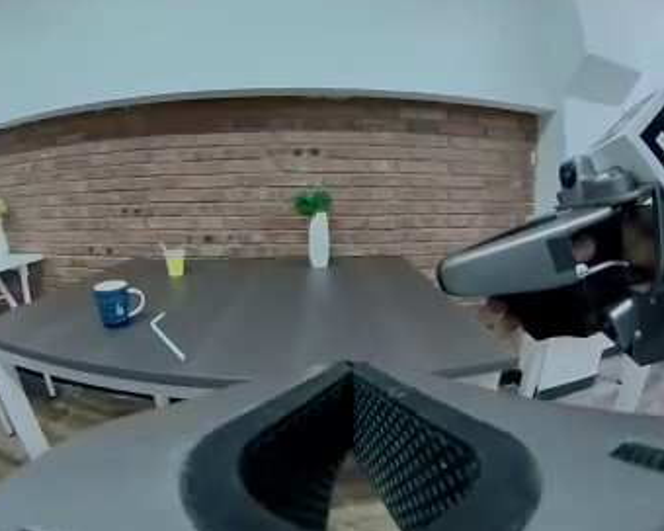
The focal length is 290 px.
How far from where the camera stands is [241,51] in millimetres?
935

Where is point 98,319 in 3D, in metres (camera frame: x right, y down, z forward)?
(-0.569, 0.146, 0.632)

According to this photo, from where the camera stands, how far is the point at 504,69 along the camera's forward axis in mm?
963

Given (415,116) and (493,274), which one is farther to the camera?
(415,116)

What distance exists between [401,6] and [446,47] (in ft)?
0.83

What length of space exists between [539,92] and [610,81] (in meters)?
0.35

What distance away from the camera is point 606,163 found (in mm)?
137

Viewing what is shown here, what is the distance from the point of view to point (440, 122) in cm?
114.7

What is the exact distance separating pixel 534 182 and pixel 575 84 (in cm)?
49.9

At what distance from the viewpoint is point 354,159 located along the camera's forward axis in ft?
3.87

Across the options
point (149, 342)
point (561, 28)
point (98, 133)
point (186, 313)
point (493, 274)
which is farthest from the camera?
point (98, 133)

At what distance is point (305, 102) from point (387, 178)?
47.8 centimetres

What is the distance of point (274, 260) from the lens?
1.21 metres

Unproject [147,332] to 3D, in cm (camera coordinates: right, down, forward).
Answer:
(-40.2, 15.5, 59.8)

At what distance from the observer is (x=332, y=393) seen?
10.4 centimetres

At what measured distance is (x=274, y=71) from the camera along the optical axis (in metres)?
0.96

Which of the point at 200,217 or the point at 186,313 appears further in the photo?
the point at 200,217

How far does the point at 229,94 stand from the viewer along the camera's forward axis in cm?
102.2

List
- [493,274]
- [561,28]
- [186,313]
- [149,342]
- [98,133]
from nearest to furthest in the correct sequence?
[493,274] → [149,342] → [186,313] → [561,28] → [98,133]

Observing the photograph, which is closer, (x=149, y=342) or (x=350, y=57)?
(x=149, y=342)

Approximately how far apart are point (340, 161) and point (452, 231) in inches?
23.27

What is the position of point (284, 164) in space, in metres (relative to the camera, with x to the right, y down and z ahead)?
(-0.204, -0.416, 1.177)

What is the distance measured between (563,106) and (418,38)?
708 mm
